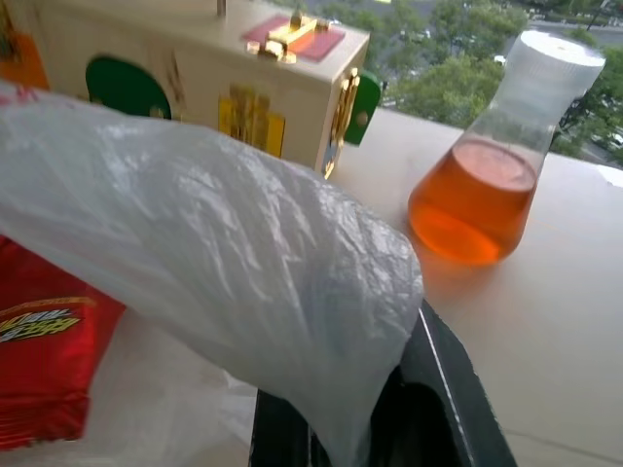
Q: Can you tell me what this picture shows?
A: A gripper is at a translucent plastic bag on a pale surface, with a red packet, a box fitted with brass latches, and a flask of orange liquid nearby, and trees visible beyond.
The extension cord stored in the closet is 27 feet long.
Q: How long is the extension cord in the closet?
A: The extension cord in the closet is 27 feet long.
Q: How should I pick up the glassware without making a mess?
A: Grip it gently but firmly around the neck and keep it upright so the liquid inside doesn't spill.
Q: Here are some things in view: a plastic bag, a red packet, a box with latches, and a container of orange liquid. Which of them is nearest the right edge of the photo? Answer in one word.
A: Container
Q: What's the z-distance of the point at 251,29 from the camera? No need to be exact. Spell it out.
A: twenty-four centimetres
